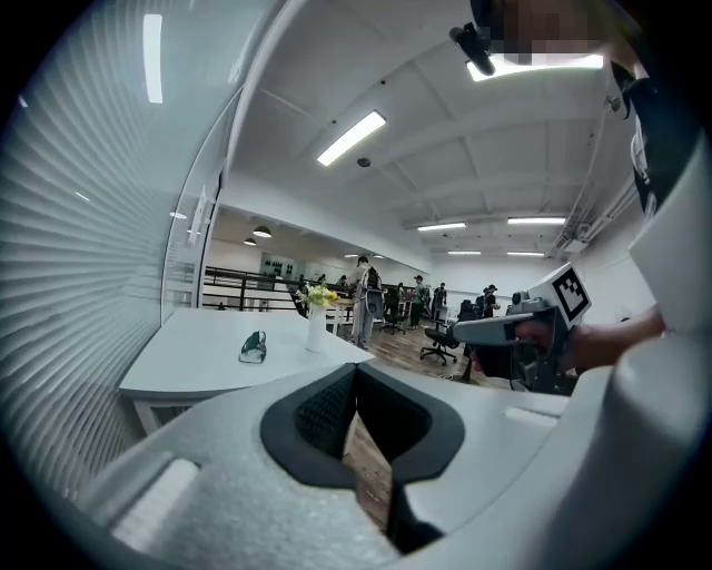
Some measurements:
Tell me the distance from the viewpoint to the table @ (210, 356).
[A] 37 cm [B] 52 cm
B
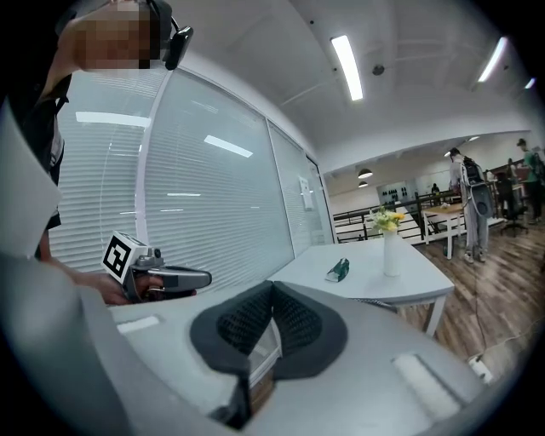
Tell me the distance from the viewpoint to the table @ (375, 278).
[A] 26 cm [B] 13 cm [C] 53 cm [D] 108 cm
C
